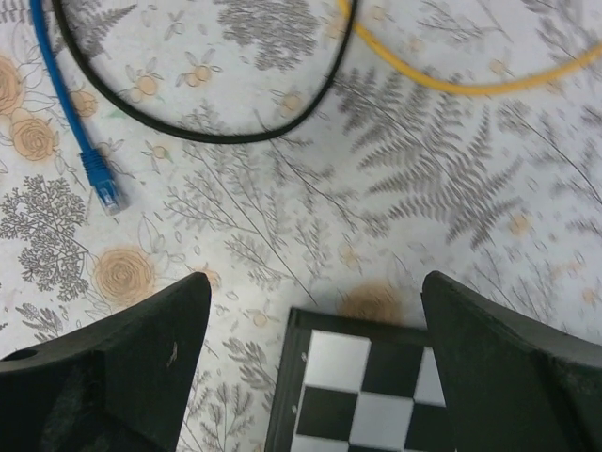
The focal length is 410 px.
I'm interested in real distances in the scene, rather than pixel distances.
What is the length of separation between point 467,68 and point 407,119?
52mm

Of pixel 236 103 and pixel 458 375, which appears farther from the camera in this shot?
pixel 236 103

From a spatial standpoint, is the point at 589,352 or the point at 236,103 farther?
the point at 236,103

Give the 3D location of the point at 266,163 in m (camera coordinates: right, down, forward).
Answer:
(-0.023, -0.042, 0.275)

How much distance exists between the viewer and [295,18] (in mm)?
264

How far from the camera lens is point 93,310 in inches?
11.25

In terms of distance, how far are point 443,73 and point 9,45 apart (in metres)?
0.28

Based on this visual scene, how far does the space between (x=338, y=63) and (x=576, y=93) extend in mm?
165

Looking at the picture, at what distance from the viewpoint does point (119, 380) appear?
0.08m

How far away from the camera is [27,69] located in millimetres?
267

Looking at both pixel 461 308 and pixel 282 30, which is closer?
pixel 461 308

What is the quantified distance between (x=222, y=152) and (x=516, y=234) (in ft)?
0.70

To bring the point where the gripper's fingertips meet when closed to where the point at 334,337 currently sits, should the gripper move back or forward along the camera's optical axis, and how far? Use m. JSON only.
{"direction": "forward", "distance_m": 0.101}

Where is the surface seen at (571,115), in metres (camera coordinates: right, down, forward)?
(0.187, -0.076, 0.272)

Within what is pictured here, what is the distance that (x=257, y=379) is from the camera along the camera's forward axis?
0.29 meters

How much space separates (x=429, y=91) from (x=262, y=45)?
0.11m

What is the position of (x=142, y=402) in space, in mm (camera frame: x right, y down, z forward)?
(-37, 41, 95)

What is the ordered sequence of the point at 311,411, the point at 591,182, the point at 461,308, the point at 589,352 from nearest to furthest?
the point at 589,352 < the point at 461,308 < the point at 311,411 < the point at 591,182

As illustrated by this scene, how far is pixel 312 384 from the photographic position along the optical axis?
10.02 inches

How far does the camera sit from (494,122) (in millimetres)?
272

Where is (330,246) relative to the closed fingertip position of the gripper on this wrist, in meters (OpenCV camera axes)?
(0.015, -0.006, 0.133)

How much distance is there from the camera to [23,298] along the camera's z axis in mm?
284

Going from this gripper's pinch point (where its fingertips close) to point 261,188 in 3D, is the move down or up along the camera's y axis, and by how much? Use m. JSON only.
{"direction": "up", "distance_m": 0.045}

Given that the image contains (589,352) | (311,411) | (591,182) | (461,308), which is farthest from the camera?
(591,182)

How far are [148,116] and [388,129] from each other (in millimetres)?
160

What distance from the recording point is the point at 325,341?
251mm

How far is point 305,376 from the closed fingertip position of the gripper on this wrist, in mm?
128
